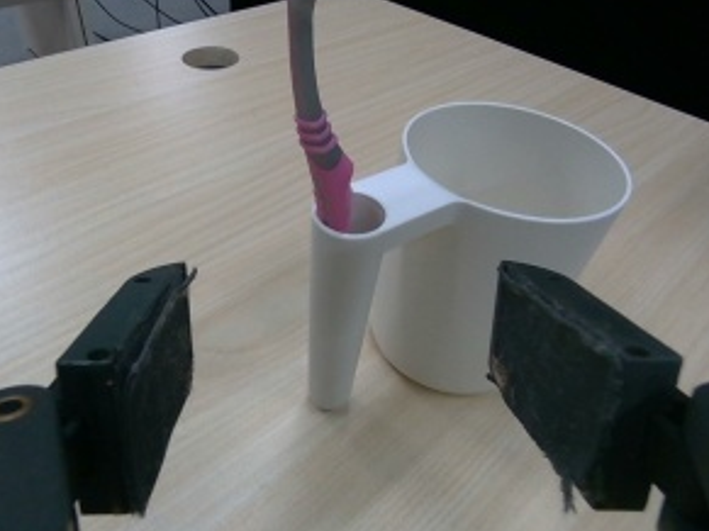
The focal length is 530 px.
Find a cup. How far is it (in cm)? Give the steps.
Position in the image: (507, 188)
Opposite edges: (325, 408), (542, 114)
Size in pixels = √((542 − 325)² + (408 − 114)²) = 365 px
Physical size ≈ 14.1 cm
Distance from the camera = focal length × physical size / size in pixels = 530 × 14.1 / 365 = 20.5 cm
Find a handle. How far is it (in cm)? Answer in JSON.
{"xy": [403, 205], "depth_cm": 15.3}
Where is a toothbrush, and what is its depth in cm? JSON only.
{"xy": [330, 159], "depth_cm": 13.2}
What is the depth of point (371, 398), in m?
0.22
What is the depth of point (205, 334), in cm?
23.9
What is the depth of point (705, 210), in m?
0.33
